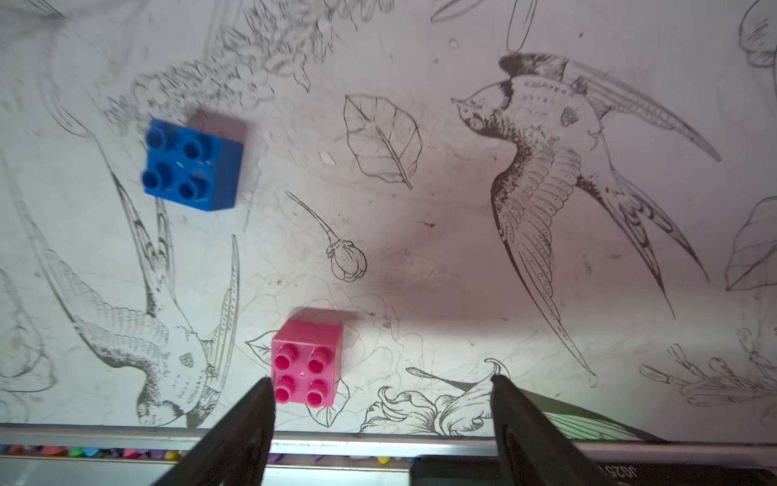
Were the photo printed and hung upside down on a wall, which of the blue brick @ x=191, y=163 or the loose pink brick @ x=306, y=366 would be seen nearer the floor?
The blue brick

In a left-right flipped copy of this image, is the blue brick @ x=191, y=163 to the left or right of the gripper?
Right

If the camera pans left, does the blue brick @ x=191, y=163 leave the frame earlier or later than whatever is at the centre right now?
Later

